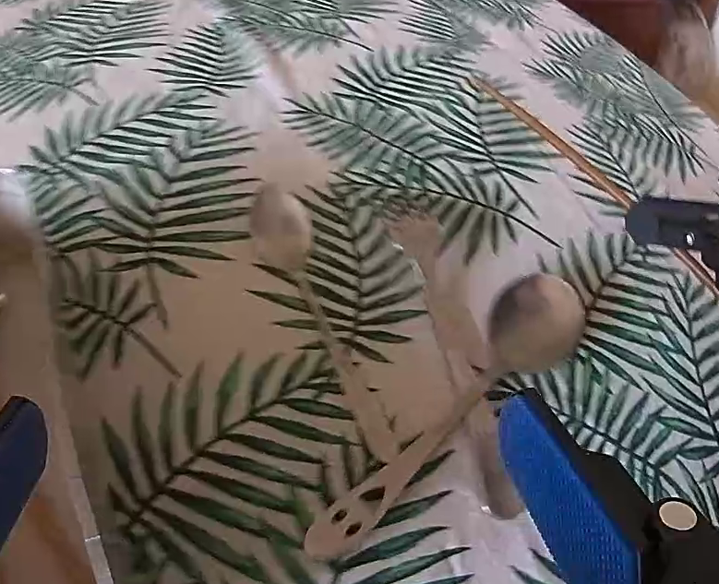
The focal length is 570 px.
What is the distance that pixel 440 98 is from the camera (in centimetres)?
36.7

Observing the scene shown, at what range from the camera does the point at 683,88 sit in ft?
4.922

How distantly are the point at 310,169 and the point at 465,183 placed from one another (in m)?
0.089

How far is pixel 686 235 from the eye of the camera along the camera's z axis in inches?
8.17

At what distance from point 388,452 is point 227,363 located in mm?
75

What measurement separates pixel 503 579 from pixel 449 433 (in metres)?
0.064

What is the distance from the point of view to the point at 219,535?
0.610ft

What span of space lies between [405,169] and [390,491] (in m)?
0.184

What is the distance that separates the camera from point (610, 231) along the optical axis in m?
0.312

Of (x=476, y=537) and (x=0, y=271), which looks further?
(x=0, y=271)

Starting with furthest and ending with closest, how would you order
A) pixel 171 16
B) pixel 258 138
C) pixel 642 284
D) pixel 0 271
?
pixel 171 16
pixel 258 138
pixel 642 284
pixel 0 271

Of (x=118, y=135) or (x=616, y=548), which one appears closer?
(x=616, y=548)

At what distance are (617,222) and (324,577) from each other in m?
0.256

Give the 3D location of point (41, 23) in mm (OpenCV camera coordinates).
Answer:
(-269, -231, 394)

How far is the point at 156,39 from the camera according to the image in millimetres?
382

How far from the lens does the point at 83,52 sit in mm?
365

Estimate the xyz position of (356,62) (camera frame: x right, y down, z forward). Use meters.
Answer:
(0.001, -0.166, 0.389)

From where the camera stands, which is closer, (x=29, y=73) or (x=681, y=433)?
(x=681, y=433)

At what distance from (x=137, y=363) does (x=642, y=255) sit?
275 millimetres

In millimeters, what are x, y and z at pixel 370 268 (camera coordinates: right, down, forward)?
(5, -11, 272)

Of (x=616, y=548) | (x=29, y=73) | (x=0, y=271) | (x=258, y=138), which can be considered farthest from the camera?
(x=29, y=73)

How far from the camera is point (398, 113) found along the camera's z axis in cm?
35.0

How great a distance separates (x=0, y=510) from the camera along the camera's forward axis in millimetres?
84
